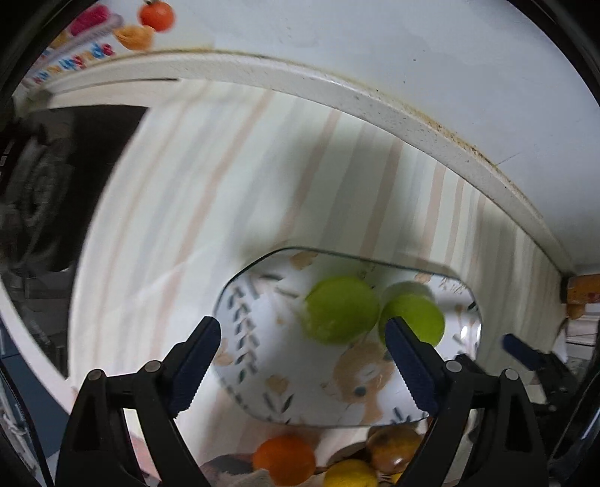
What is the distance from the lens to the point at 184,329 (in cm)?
19.1

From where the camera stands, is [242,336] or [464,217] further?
[464,217]

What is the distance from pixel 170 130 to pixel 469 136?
1.123 feet

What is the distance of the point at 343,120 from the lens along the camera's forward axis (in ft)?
0.743

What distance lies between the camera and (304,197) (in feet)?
0.702

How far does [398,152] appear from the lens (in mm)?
230

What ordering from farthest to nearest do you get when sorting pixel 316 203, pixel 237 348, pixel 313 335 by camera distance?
pixel 316 203, pixel 237 348, pixel 313 335

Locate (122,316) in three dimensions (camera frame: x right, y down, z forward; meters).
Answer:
(-0.191, 0.066, 0.183)

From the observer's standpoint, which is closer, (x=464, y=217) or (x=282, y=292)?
(x=282, y=292)

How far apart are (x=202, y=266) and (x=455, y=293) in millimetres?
253

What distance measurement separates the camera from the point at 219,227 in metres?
0.203

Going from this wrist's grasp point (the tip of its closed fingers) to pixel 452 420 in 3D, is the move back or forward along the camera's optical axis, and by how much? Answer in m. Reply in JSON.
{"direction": "back", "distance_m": 0.093}

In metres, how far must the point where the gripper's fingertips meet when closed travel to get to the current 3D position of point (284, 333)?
0.073

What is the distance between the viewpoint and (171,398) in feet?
0.172

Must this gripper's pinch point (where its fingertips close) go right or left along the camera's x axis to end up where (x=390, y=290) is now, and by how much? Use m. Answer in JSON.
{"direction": "right", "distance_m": 0.081}

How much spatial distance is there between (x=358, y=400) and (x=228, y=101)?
0.353 meters

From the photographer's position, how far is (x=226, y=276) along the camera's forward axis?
20.0cm

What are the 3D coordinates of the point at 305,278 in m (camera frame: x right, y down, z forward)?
(0.003, 0.021, 0.194)

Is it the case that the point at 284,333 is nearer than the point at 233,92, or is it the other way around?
the point at 284,333

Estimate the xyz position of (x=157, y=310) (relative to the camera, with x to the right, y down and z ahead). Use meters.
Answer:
(-0.142, 0.055, 0.189)

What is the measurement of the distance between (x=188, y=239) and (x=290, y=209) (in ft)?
0.334

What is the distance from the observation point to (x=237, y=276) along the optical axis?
17.4 cm

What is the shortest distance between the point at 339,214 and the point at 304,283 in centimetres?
7.4

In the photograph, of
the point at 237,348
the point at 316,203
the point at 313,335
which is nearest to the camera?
the point at 313,335

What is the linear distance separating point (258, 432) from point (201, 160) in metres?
0.291

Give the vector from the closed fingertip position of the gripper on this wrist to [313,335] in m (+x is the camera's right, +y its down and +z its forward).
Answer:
(0.009, 0.023, 0.026)

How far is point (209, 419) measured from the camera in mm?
183
